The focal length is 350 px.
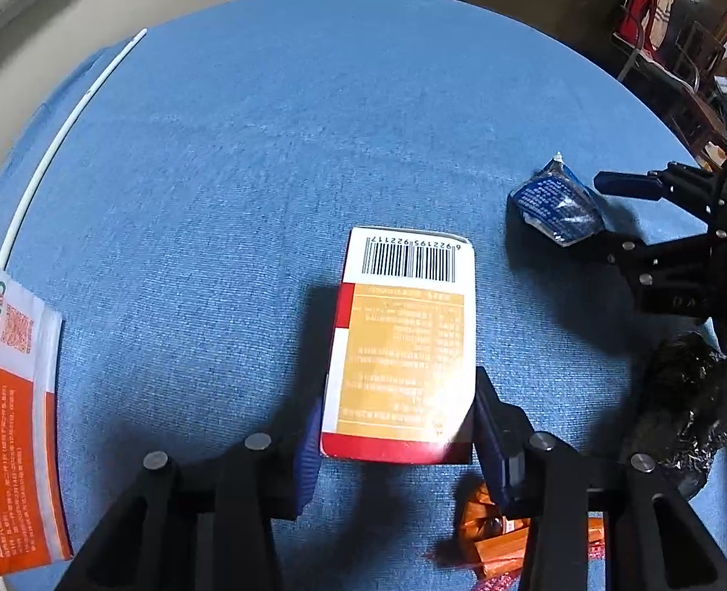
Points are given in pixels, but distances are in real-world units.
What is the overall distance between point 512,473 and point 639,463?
3.3 cm

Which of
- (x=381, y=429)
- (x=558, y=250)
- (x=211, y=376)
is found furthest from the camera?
(x=558, y=250)

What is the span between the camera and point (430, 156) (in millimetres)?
208

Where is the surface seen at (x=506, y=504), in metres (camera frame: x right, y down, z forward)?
(0.032, 0.049, 0.065)

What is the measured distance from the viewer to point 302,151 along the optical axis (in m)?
0.197

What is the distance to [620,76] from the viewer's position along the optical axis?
1307mm

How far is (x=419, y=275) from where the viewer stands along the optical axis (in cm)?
11.6

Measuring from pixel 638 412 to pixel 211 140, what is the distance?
1.024ft

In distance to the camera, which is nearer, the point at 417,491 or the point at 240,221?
the point at 417,491

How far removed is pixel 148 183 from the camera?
177mm

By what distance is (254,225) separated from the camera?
0.565ft

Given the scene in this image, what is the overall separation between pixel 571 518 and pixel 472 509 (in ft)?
0.272

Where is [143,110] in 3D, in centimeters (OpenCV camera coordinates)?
(-17.8, -14.2, 20.7)

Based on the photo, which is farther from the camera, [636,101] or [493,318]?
[636,101]

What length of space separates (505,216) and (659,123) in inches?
17.12

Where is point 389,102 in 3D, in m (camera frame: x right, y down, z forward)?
(0.016, -0.142, 0.229)

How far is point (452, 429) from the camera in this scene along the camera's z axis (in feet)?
0.317

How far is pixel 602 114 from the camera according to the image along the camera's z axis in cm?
28.6

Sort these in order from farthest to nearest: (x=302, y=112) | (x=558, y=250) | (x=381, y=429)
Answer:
(x=302, y=112)
(x=558, y=250)
(x=381, y=429)

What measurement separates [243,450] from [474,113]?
268 mm

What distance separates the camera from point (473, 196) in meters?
0.197

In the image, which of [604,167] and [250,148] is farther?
[604,167]

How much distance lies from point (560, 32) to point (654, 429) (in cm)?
273.6
